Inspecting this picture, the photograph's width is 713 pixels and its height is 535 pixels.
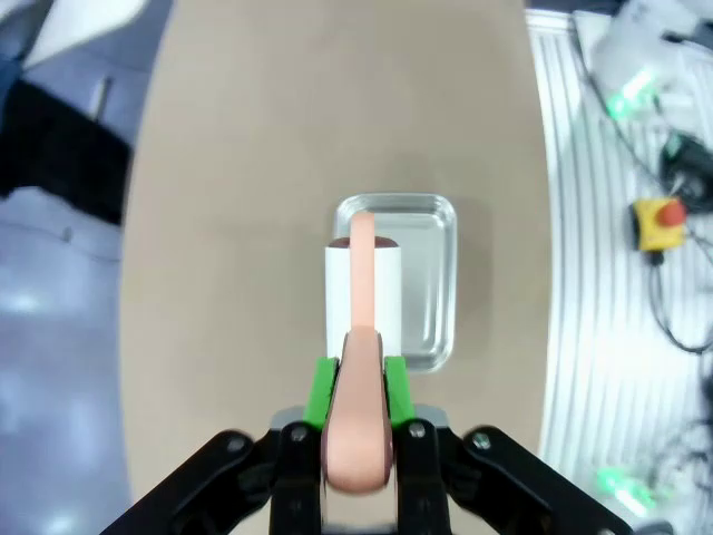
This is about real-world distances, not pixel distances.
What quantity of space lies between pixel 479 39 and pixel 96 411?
1.90 metres

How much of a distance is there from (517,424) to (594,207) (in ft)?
1.22

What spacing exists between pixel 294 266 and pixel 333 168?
132 millimetres

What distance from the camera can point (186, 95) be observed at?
1.821 ft

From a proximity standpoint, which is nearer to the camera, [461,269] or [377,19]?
[461,269]

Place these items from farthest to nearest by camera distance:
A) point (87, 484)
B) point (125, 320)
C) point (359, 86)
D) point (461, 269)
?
point (87, 484) > point (125, 320) > point (359, 86) > point (461, 269)

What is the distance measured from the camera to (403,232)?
1.522 feet

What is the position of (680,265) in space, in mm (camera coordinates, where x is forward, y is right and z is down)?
(530, 550, -13)

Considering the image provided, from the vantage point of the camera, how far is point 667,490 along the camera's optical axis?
444mm

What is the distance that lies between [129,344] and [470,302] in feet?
1.60

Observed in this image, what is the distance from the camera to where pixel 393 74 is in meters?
0.49

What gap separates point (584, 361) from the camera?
0.56 m

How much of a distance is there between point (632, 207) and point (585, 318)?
203mm

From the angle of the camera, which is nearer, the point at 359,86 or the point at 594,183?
the point at 359,86

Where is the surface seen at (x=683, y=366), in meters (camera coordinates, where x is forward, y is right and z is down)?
(0.517, 0.560, 0.158)

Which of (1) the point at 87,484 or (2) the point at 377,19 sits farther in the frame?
(1) the point at 87,484

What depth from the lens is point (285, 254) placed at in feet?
1.64

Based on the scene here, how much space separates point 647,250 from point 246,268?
1.940ft

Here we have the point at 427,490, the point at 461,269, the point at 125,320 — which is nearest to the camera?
the point at 427,490

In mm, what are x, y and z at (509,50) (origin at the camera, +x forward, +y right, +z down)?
(466, 209, -303)

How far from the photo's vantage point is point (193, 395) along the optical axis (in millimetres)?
514

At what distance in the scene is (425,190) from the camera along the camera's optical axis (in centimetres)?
47.4

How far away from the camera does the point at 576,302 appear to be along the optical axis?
0.57 m
